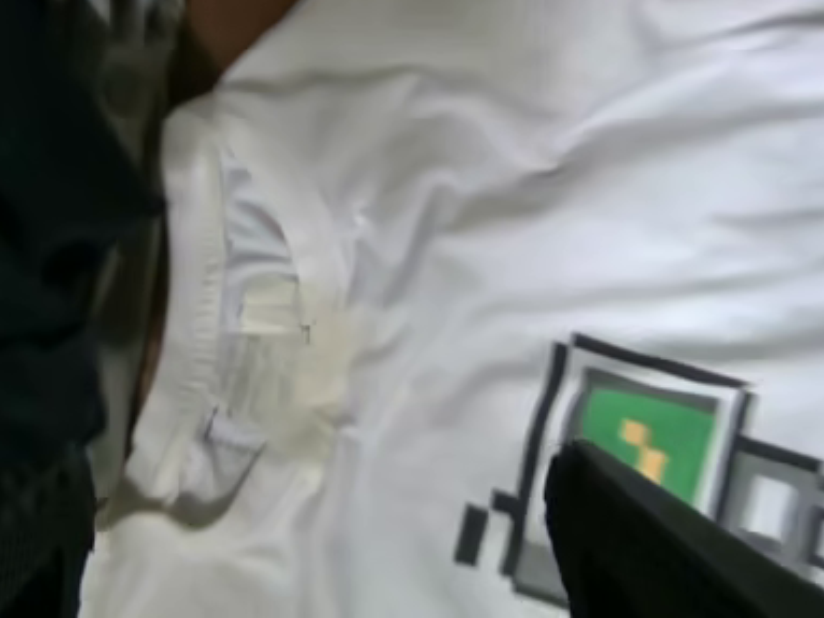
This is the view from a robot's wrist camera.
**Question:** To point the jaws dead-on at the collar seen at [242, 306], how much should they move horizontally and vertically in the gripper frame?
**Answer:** 32 mm left and 82 mm down

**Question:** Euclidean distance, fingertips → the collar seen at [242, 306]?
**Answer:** 195 mm

